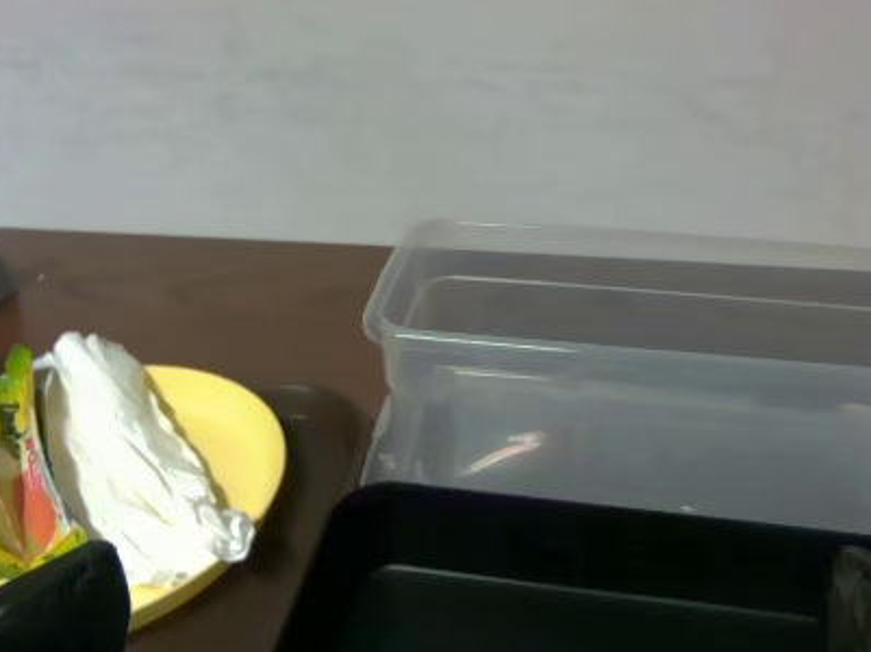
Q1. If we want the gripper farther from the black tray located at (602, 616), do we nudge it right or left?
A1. left

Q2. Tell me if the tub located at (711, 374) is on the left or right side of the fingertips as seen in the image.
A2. right

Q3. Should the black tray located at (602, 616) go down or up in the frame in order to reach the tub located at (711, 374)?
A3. up

